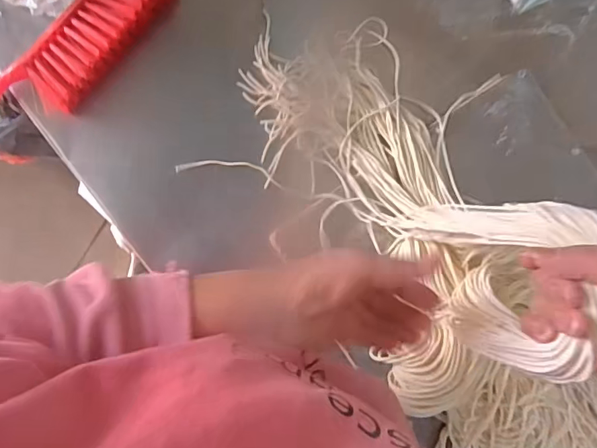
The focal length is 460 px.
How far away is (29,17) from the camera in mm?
437

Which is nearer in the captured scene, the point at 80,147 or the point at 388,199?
the point at 80,147

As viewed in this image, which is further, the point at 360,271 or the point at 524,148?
the point at 524,148

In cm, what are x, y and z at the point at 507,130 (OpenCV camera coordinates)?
(23.1, -10.8, 55.9)

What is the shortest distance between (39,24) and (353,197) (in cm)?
38.0

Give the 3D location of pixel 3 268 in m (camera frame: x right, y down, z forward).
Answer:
(-0.759, 0.117, 1.097)

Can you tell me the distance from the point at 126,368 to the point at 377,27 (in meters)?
0.467

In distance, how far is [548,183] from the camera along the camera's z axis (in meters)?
0.571

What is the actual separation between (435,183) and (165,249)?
0.965 ft

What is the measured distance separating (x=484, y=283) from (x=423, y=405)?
137 millimetres

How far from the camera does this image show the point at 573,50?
0.596 meters

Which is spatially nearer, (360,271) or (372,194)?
(360,271)

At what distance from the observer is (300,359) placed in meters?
0.327

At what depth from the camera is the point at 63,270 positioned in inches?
45.24

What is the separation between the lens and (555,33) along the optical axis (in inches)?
22.94

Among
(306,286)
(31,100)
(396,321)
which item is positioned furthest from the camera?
(31,100)

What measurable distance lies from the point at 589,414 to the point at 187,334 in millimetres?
424

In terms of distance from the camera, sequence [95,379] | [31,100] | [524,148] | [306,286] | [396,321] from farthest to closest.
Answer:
[524,148] > [31,100] > [396,321] > [306,286] > [95,379]

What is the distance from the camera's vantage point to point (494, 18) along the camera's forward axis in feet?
1.866

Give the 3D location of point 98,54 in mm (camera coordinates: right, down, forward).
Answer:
(-196, -166, 418)

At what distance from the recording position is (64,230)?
1.137 m

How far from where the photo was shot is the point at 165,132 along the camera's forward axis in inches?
18.62

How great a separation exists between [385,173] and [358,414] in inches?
12.62
